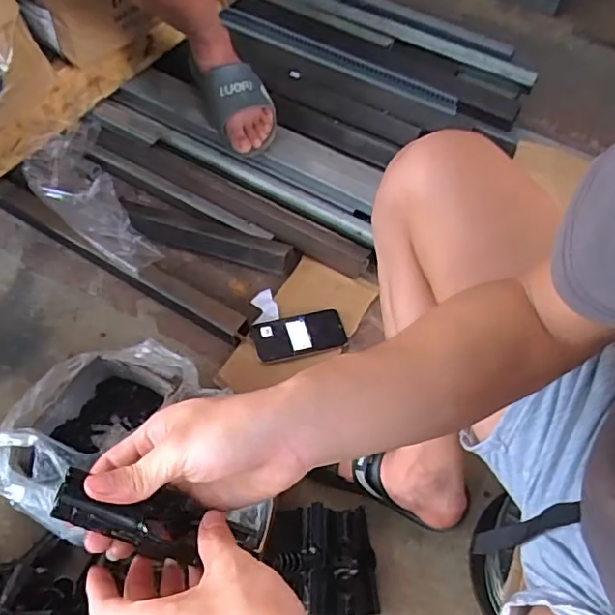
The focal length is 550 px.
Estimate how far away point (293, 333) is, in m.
0.854
